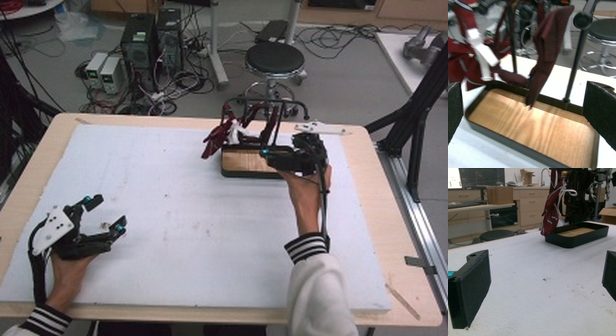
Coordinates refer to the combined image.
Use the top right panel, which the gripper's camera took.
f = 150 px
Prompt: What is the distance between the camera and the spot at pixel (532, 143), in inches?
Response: 8.9 in

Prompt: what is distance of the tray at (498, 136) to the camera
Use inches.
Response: 8.5 in

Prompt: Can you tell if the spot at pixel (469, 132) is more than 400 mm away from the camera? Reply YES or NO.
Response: NO

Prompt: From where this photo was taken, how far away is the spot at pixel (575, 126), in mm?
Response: 252 mm

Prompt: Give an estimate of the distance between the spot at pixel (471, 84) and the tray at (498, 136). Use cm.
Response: 9.5 cm

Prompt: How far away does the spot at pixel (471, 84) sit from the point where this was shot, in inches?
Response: 9.5 in

